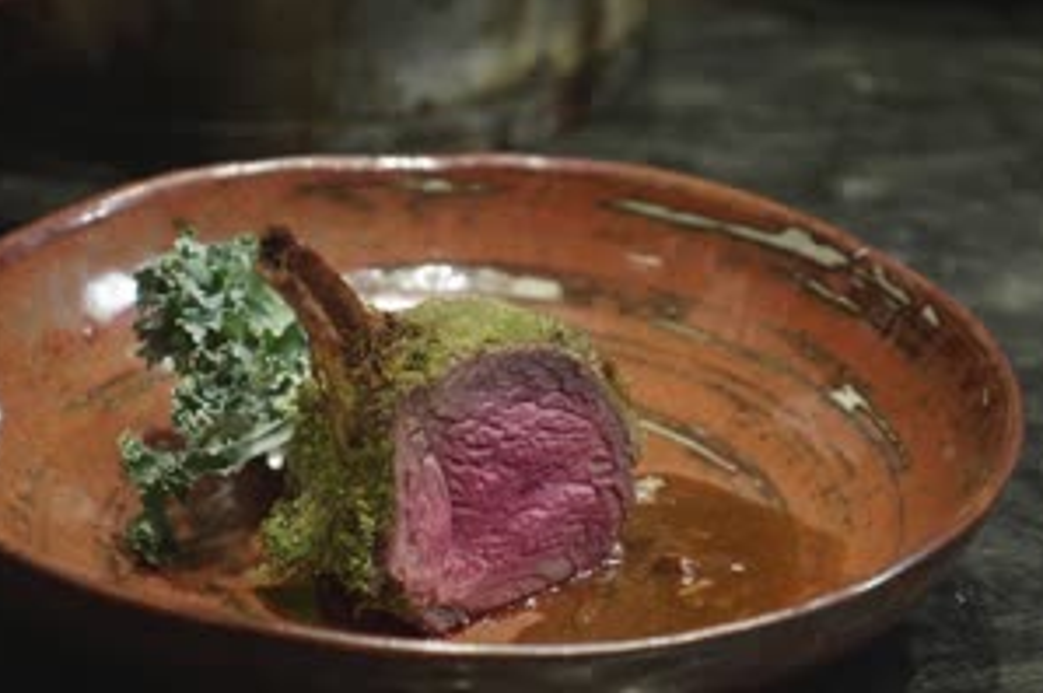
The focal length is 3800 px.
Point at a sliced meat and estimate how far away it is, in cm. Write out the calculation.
Position in the image: (505, 484)
Endpoints: (418, 617), (582, 365)
Size in the image = sqrt((582 - 418)**2 + (617 - 365)**2) = 301 px
Physical size ~ 5.5 cm
Distance from the camera = focal length * physical size / size in the image = 3800 * 5.5 / 301 = 69.4 cm
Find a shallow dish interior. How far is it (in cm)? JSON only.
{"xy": [572, 243], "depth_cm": 79.7}
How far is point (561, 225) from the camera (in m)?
0.799
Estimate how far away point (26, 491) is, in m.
0.704
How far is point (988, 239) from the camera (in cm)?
91.4
